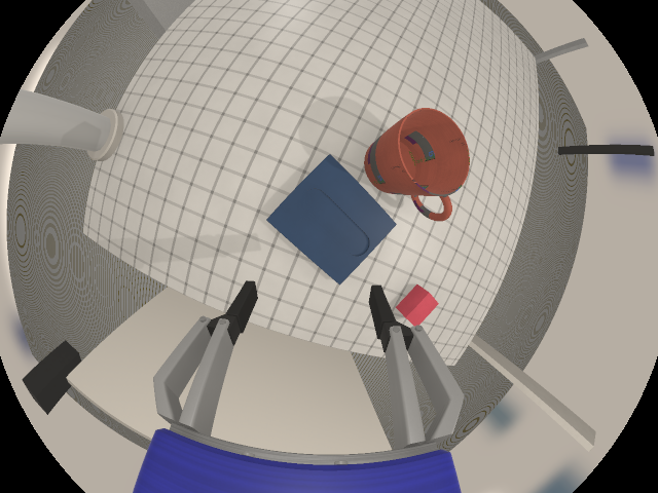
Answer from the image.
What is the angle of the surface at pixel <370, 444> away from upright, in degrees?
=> 0°
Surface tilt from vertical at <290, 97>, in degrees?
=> 90°
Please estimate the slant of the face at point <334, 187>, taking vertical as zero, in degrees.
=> 90°
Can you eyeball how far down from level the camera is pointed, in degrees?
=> 75°
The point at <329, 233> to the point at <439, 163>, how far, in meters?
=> 0.167 m
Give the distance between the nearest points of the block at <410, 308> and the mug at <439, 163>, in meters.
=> 0.110 m
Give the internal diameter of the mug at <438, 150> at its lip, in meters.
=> 0.087 m
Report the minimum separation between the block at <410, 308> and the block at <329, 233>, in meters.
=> 0.108 m
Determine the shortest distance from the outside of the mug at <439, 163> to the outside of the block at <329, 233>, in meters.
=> 0.017 m
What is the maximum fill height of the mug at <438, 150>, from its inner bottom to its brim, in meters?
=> 0.105 m
